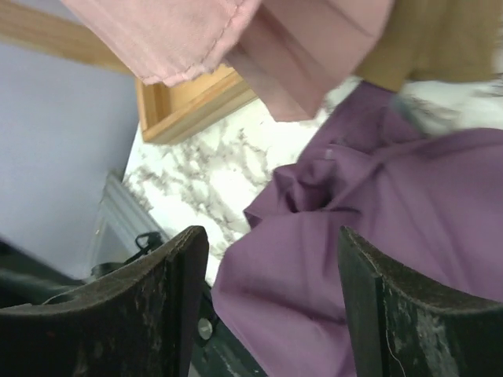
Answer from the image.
How far from the camera would you say the pink garment seen at (307, 39) is in inches? 7.1 in
How far to the side of the end effector does the pink garment seen at (307, 39) lie in inches? Right 0.7 in
